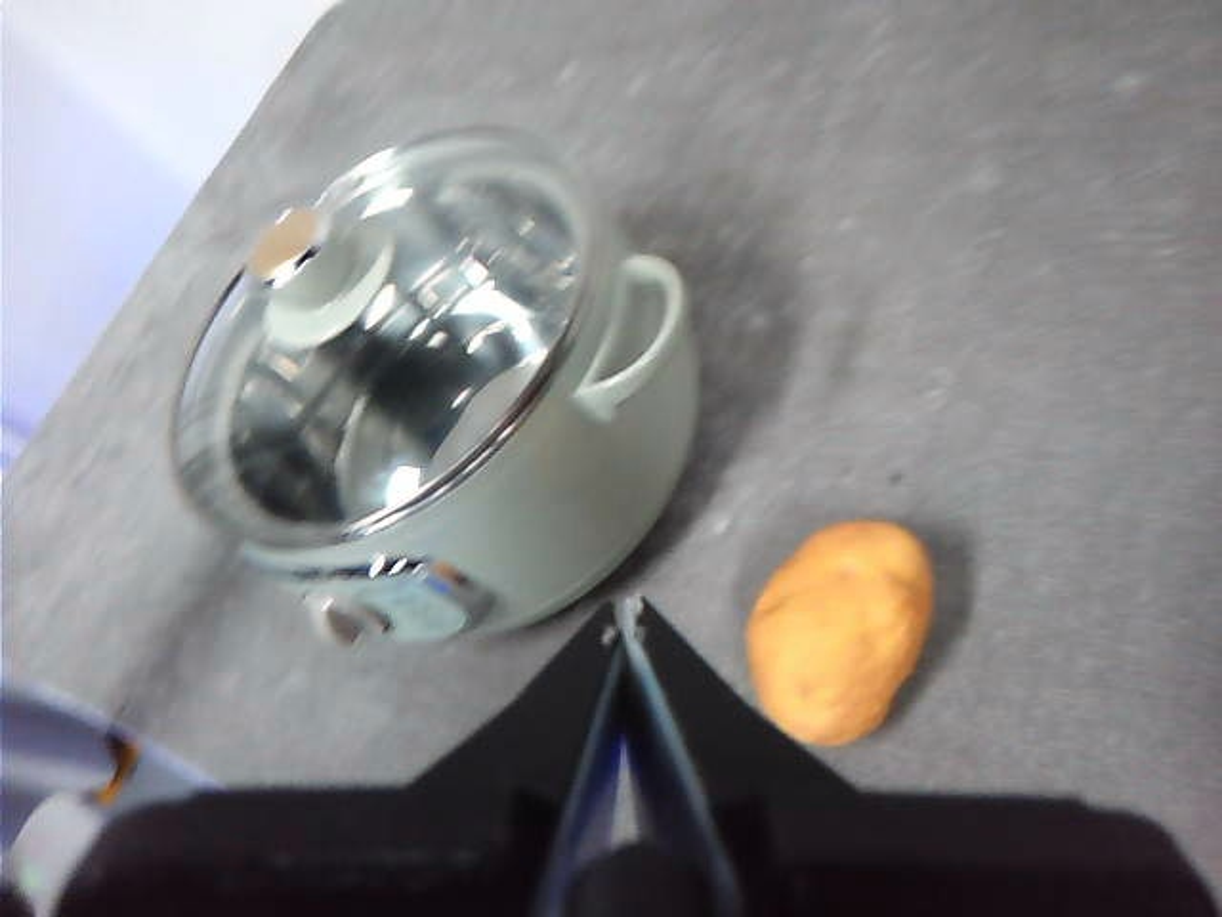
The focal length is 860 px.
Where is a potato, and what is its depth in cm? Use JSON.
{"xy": [841, 627], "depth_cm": 32.5}
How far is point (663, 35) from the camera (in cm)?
67.4
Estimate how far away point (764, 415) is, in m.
0.456
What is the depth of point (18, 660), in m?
0.637
